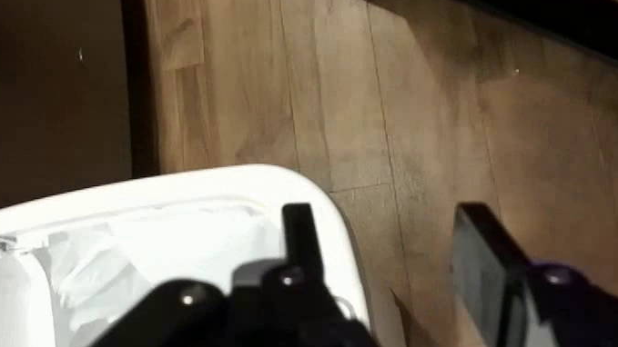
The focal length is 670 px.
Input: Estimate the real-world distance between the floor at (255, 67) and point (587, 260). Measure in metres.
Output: approximately 0.617 m
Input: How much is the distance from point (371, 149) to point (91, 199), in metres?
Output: approximately 0.623 m
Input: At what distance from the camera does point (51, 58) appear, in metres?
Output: approximately 0.896 m
